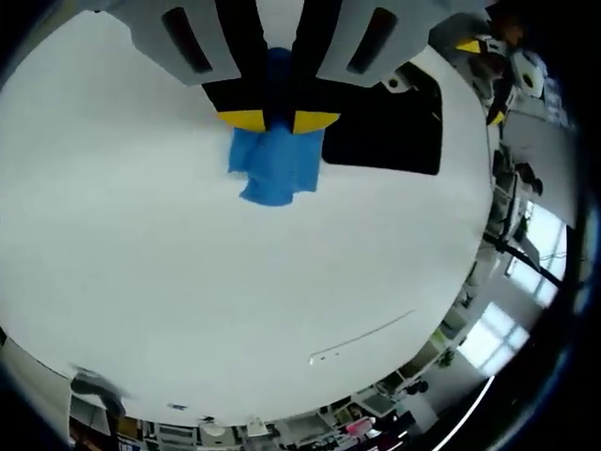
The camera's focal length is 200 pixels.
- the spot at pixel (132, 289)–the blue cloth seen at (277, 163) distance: 21.4 centimeters
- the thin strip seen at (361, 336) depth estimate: 35.0 centimeters
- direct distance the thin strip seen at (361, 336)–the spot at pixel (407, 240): 23.1 centimeters
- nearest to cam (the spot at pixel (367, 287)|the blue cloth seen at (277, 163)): the blue cloth seen at (277, 163)
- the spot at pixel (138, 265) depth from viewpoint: 16.1 centimeters
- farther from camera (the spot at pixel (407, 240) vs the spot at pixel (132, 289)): the spot at pixel (407, 240)
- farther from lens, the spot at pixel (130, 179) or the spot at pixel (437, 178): the spot at pixel (437, 178)
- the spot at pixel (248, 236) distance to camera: 19.0 centimeters
